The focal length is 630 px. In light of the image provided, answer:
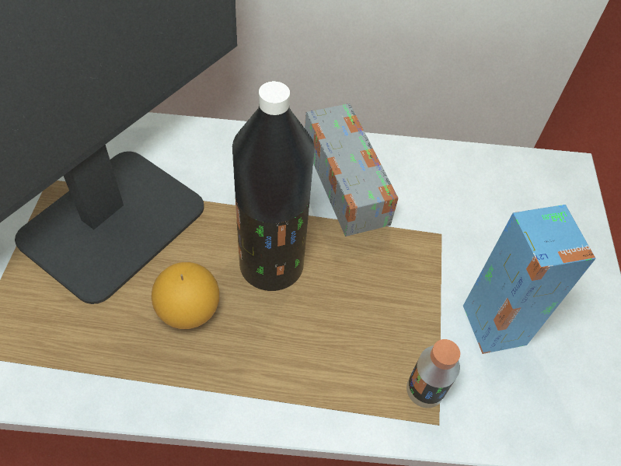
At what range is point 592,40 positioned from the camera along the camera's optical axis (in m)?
2.293

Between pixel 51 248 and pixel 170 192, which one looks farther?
pixel 170 192

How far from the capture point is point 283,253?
2.533 feet

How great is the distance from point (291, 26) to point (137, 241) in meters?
0.499

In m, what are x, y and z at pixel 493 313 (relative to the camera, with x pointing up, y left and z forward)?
(-0.096, -0.219, 0.759)

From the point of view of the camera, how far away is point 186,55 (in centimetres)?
81.5

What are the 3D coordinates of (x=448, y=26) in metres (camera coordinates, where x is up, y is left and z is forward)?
(0.357, -0.238, 1.100)

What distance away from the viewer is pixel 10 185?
2.252 feet

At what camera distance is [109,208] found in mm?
873

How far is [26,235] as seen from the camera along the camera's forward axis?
2.818ft

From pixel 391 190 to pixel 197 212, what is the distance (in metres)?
0.274

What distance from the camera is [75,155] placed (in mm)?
745

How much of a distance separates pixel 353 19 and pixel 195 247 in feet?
1.666

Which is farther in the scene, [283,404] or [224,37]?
[224,37]

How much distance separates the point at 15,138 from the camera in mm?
656

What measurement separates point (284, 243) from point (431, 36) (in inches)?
22.30

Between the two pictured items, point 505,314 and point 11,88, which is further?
point 505,314
